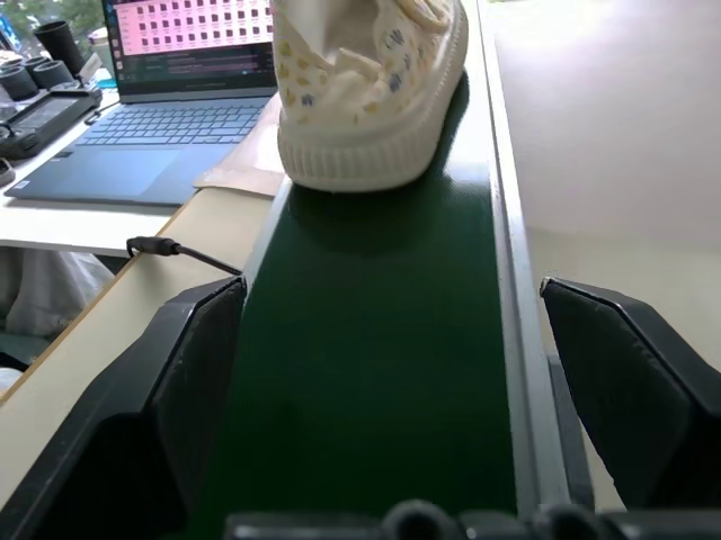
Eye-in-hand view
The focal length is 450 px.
### When you look at this photo, can you tell me which of the two, the shoe located at (366,91) or the green conveyor belt located at (372,372), is positioned farther away from the camera that took it? Answer in a sentence.
The shoe is farther.

### Tell me if the spot at pixel (58,155) is nearer to the camera than 100 cm.
Yes.

### Tell me if the spot at pixel (464,152) is nearer to the camera than 10 cm.
No.

### Tell me the distance from the camera to the spot at pixel (639,333). No need to be exact. Tell me briefly.
About 7 cm.

### how far between the green conveyor belt located at (372,372) and the shoe located at (366,91)
No need to be exact. Tell me briefly.
roughly 9 cm

### In terms of depth, which comes first from the camera: the spot at pixel (508,314) or the spot at pixel (82,90)? Tell me briefly.
Should be the spot at pixel (508,314).

### Depth of the spot at pixel (465,116) from the viewer? No need to be exact. Tell me briefly.
Somewhere near 19 cm.

